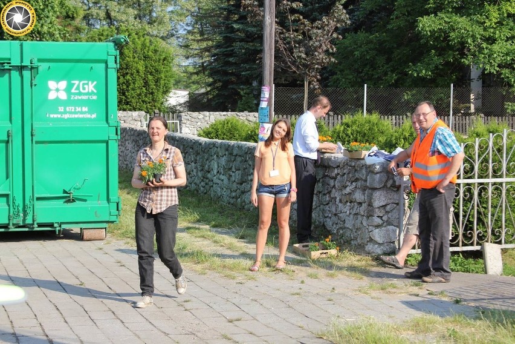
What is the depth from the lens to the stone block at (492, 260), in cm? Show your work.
Opposite edges: (491, 243), (494, 275)
Physical size across the view ≈ 37.9 cm
Size in the image = √((494 - 491)² + (275 - 243)²) = 32 px
Focal length ≈ 700 px
Depth = focal length · physical size / size in the image = 700 · 37.9 / 32 = 829.1 cm
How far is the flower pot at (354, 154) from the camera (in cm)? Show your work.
Opposite edges: (343, 153), (366, 155)
Physical size across the view ≈ 29.4 cm
Size in the image = √((366 - 343)² + (155 - 153)²) = 23 px
Depth = focal length · physical size / size in the image = 700 · 29.4 / 23 = 894.8 cm
